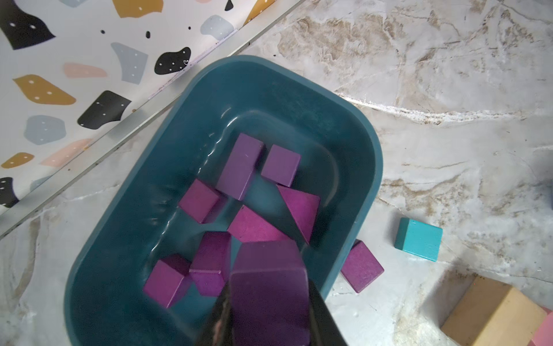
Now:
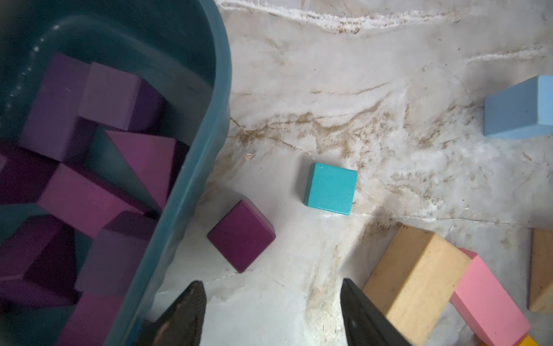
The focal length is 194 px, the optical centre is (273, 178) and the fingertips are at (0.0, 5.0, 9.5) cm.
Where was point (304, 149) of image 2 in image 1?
[395, 205]
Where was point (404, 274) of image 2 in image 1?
[485, 316]
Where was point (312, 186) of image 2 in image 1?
[406, 235]
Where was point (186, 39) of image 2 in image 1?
[329, 133]
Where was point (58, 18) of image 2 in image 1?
[241, 110]
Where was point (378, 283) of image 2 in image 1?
[459, 321]
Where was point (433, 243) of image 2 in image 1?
[511, 294]
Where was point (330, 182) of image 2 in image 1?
[421, 234]
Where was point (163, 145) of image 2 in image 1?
[312, 199]
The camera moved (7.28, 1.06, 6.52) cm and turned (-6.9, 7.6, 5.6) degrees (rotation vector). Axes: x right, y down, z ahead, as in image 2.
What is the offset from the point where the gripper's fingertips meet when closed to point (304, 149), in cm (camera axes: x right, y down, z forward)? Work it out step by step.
Same point in image 1: (395, 205)
Lens distortion: small
Without the rotation = (395, 205) rotated by (6.9, -7.6, -5.6) degrees = (362, 171)
Shift in x = 362 − 304 = 58 px
Pixels from centre = 362 − 273 = 89 px
Depth = (focal length × move right − pixels from centre × move ahead) ÷ shift = (194 × 7.28 − 89 × 6.52) ÷ 58 = (1412.32 − 580.28) ÷ 58 = 832.04 ÷ 58 = 14.3 cm
Right of the camera = (x − centre x) × depth ÷ focal length = (304 − 273) × 14.3 ÷ 194 = 2.3 cm
Down from the camera = (y − centre y) × depth ÷ focal length = (149 − 178) × 14.3 ÷ 194 = -2.1 cm
Offset = (right, down, depth) − fingertips = (2.3, -2.1, 14.3) − (0.0, 5.0, 9.5) = (2.3, -7.1, 4.8) cm
If I closed now, would that point be between the fingertips? no
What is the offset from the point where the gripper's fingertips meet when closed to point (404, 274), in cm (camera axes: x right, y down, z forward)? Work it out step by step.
Same point in image 1: (485, 316)
Lens distortion: small
Without the rotation = (485, 316) rotated by (6.9, -7.6, -5.6) degrees = (434, 254)
Shift in x = 434 − 404 = 30 px
Pixels from centre = 434 − 273 = 161 px
Depth = (focal length × move right − pixels from centre × move ahead) ÷ shift = (194 × 7.28 − 161 × 6.52) ÷ 30 = (1412.32 − 1049.72) ÷ 30 = 362.6 ÷ 30 = 12.1 cm
Right of the camera ≈ 8.2 cm
Down from the camera ≈ 5.6 cm
Offset = (right, down, depth) − fingertips = (8.2, 5.6, 12.1) − (0.0, 5.0, 9.5) = (8.2, 0.6, 2.6) cm
If I closed now, would that point be between the fingertips? no
